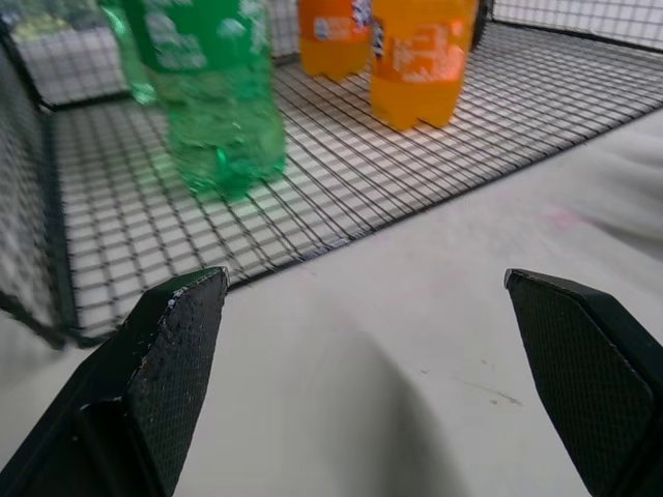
- the surface at (528, 245) camera distance (millimetres): 178
- depth reading for the surface at (451, 403) (millimetres): 123
- depth of the surface at (229, 49) (millimetres): 166
- depth difference (the surface at (445, 161) farther than the surface at (526, 287)) (millimetres): 144
